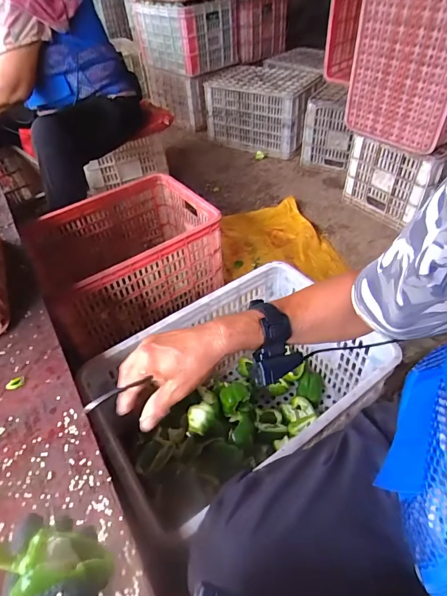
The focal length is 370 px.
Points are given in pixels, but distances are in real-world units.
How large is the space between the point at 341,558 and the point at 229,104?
1700mm

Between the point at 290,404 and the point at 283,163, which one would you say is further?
the point at 283,163

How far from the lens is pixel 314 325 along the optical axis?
0.47 meters

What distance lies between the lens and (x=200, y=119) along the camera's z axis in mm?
1820

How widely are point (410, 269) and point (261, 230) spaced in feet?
3.43

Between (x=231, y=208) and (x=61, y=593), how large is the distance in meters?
1.39

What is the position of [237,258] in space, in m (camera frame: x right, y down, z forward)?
(0.046, -0.133, 1.245)

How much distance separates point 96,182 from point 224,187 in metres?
0.52

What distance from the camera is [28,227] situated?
1.01 m

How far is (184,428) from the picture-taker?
0.73 meters

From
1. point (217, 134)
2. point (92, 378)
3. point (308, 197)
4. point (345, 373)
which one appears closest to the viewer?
point (92, 378)

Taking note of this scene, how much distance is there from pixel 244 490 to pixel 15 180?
1.52m

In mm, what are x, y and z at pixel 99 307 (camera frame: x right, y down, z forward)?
(-313, 24, 924)

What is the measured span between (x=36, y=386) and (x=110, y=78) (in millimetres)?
1072

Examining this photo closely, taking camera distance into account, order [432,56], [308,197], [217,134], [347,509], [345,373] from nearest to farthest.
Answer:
[347,509] < [345,373] < [432,56] < [308,197] < [217,134]

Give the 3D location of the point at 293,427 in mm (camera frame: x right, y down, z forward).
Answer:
(150, 279, 792)

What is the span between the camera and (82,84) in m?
1.19

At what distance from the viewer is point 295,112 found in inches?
59.25

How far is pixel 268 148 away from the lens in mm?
1725

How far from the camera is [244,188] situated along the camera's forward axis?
5.169ft

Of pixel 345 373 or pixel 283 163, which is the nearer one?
pixel 345 373

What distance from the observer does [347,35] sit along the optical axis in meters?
1.49
